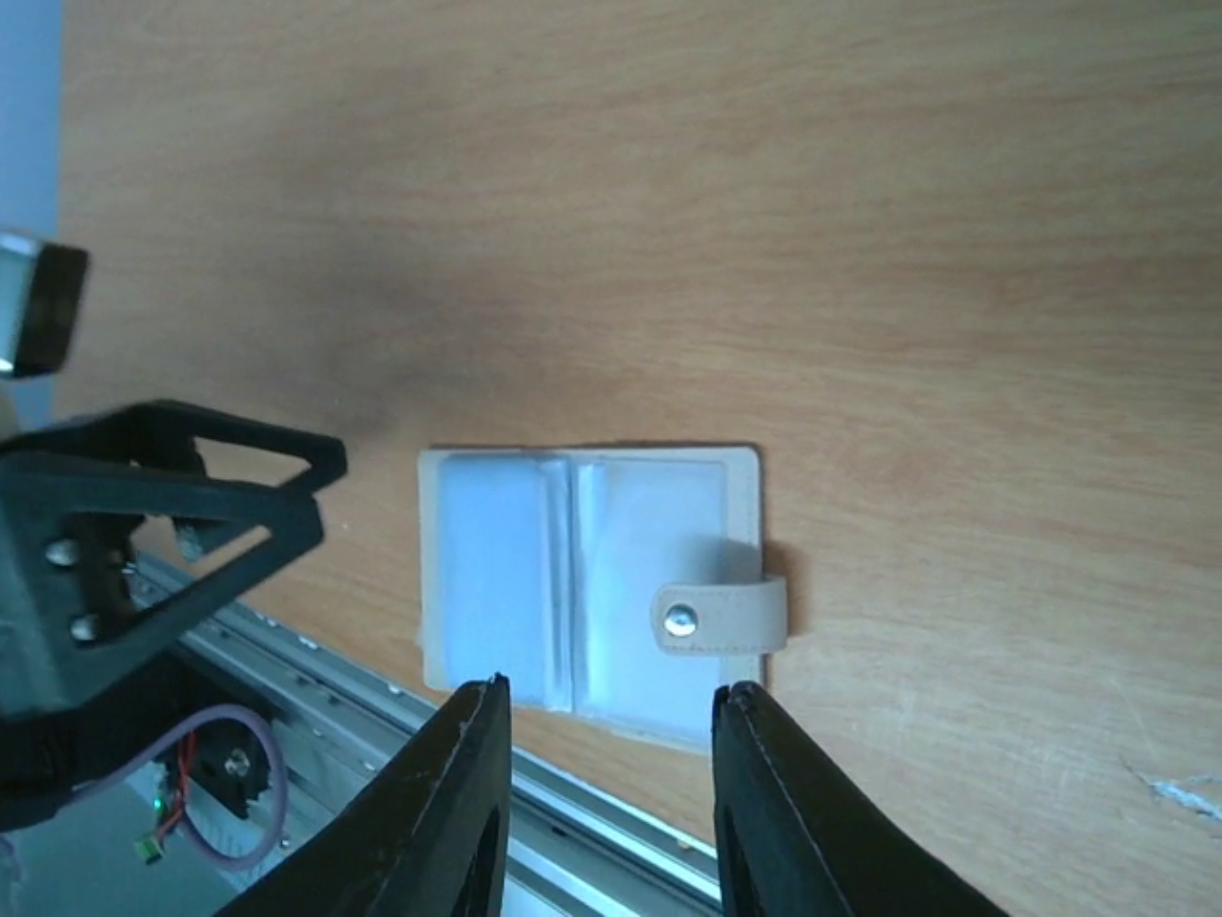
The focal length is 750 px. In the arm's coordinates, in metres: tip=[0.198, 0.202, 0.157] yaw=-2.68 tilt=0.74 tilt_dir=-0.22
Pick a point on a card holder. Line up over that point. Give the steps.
Card holder: at (592, 574)
Where the gripper would land: (911, 564)
Gap right in the image: about -0.110 m
Gap up in the image: about -0.012 m
Image right, in the arm's axes = (cos(yaw), sin(yaw)) = (cos(-2.68), sin(-2.68)) = (-0.895, -0.445)
Image up, in the arm's axes = (-sin(yaw), cos(yaw)) = (0.445, -0.895)
Move = gap right * image right + gap up * image up = -0.110 * (-0.895, -0.445) + (-0.012) * (0.445, -0.895) = (0.093, 0.060) m
Goal = tip + move = (0.198, 0.202) + (0.093, 0.060) = (0.291, 0.262) m
Distance to move = sqrt(0.093^2 + 0.060^2) = 0.111 m
Lined up before moving (within 0.02 m)? 0.111 >= 0.02, so no
